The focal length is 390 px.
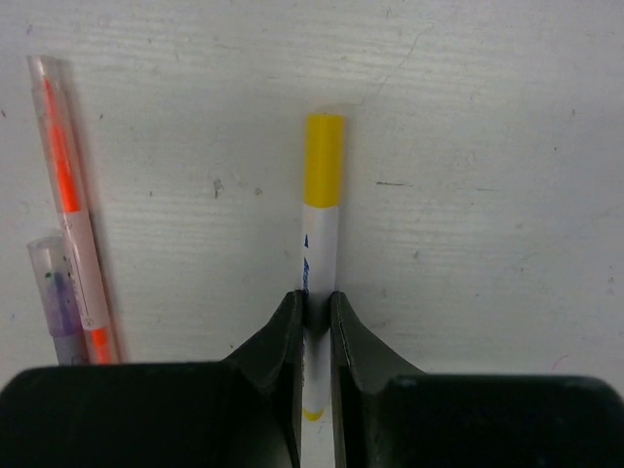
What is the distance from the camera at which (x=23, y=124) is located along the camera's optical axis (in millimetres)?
137

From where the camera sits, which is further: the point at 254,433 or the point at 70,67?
the point at 70,67

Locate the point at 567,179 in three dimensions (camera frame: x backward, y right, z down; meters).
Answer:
(-0.138, 0.090, -0.022)

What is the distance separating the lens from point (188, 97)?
0.434 feet

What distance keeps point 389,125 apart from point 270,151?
0.141 feet

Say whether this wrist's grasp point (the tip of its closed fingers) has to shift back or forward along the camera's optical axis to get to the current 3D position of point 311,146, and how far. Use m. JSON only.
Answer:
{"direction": "back", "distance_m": 0.023}

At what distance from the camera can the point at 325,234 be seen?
133mm

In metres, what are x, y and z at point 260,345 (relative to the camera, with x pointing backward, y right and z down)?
(-0.091, -0.014, 0.025)

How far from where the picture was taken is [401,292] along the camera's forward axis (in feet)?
0.503

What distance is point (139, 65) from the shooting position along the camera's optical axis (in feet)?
0.425

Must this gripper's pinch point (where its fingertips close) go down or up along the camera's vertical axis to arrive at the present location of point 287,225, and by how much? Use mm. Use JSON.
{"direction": "up", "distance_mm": 23}

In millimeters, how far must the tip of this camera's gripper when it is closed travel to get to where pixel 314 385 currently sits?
43

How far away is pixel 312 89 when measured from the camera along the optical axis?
131 mm

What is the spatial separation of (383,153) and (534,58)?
0.058m

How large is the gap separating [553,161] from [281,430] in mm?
129

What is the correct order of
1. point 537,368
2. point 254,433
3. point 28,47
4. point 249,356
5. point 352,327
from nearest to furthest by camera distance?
point 254,433 → point 249,356 → point 352,327 → point 28,47 → point 537,368

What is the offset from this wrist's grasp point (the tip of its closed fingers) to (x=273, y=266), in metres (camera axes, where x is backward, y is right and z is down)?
(-0.002, -0.017, -0.007)

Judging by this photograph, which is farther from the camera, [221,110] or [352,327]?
[221,110]

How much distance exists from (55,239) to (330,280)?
0.109m

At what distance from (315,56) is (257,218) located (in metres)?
0.060

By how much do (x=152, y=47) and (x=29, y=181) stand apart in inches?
2.76

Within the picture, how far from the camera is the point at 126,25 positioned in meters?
0.126

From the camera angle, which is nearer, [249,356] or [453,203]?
[249,356]

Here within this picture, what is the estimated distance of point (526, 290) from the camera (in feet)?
0.497

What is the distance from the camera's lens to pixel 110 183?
14.3cm

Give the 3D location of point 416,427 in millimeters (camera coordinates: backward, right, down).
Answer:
(-34, 9, 17)

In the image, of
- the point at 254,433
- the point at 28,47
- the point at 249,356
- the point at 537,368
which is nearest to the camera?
the point at 254,433
